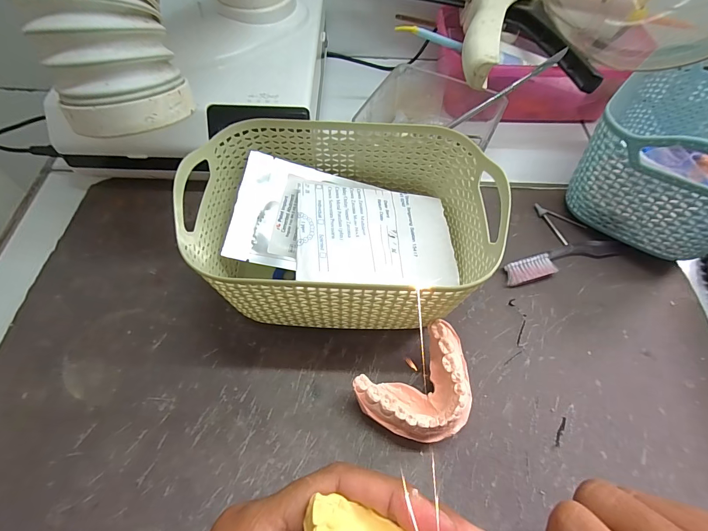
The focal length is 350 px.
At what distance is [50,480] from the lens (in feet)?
0.630

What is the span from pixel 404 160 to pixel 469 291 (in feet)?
0.373

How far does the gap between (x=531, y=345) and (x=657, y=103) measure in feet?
0.886

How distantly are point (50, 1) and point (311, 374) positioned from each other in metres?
0.221

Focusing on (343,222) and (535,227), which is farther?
(535,227)

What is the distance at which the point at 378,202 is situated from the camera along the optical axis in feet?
0.787

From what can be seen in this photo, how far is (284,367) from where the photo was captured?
0.738ft

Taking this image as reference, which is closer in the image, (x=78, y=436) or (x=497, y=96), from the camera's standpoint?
(x=78, y=436)

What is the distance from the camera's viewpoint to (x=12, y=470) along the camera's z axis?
0.636 ft

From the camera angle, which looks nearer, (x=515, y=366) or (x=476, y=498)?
(x=476, y=498)

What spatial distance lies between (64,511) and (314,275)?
184 millimetres

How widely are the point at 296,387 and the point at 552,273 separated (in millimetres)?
202

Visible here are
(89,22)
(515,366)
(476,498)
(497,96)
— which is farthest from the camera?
(497,96)

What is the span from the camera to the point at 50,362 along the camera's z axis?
0.220m

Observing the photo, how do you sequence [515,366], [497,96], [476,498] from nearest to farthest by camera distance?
[476,498] → [515,366] → [497,96]

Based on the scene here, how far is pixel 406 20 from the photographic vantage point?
35.9 cm

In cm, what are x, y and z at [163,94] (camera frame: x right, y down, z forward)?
(-9.5, -8.6, 17.3)

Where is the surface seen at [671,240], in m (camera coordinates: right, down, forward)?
(0.220, -0.017, 0.239)

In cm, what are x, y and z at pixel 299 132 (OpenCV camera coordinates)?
(-3.6, -8.6, 22.5)

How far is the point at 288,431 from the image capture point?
207 mm

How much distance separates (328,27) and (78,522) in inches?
17.63

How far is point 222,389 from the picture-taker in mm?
218

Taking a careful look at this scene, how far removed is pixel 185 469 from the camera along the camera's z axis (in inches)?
7.74
